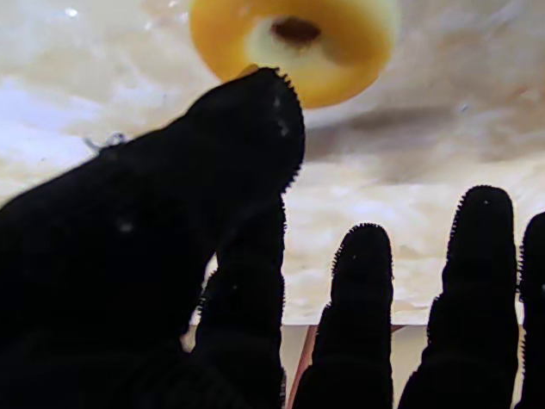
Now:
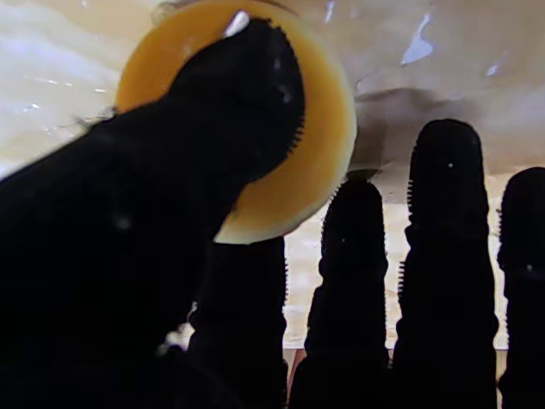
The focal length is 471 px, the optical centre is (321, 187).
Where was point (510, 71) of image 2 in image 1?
out of view
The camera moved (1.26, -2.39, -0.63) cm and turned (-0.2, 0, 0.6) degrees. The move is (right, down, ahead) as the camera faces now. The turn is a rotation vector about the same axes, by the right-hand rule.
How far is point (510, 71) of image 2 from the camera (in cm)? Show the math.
Same point in image 1: out of view, so can't triangulate
Estimated depth ≈ 11.1 cm
